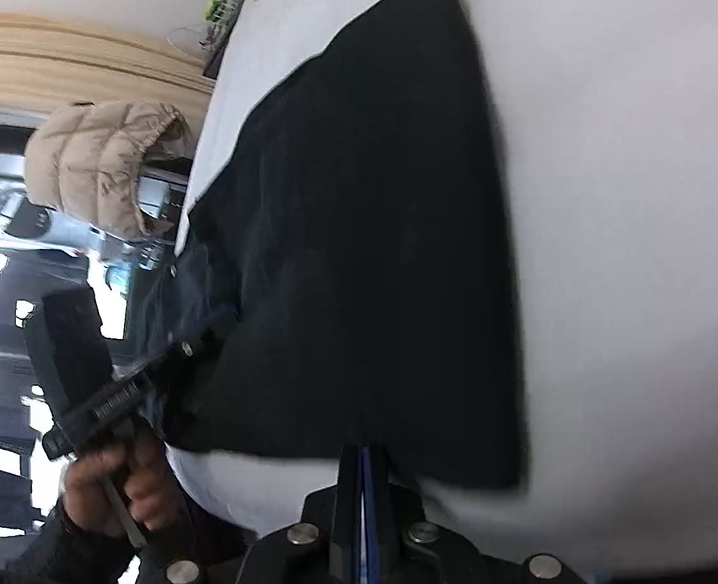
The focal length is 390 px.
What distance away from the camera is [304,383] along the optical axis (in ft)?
0.517

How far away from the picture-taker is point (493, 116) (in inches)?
4.72

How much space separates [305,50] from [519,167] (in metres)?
0.278

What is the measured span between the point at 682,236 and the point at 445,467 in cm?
9.1

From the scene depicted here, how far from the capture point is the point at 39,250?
2.149m

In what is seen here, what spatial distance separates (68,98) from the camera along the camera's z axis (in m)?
1.462

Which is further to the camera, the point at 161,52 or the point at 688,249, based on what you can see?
the point at 161,52

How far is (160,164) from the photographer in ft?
4.769

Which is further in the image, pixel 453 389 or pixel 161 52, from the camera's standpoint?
pixel 161 52

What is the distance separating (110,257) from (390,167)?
1.915m

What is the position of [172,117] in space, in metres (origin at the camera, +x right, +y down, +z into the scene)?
(-0.735, -0.729, 1.352)

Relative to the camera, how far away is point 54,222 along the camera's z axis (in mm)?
2032

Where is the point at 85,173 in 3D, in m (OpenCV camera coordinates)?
(-0.992, -0.480, 1.153)

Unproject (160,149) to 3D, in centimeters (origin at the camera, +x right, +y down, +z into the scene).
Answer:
(-79.0, -60.4, 138.0)

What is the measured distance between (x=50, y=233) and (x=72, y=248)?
0.210 meters

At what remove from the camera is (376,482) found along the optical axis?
0.099 meters

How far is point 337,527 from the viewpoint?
7.7 centimetres

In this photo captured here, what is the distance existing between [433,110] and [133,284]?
172.0 centimetres

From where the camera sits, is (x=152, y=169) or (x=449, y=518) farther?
(x=152, y=169)

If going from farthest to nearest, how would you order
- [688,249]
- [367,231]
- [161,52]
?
[161,52] > [367,231] > [688,249]

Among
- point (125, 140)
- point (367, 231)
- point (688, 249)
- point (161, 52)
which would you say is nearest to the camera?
point (688, 249)

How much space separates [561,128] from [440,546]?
115mm

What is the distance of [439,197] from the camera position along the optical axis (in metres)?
0.122
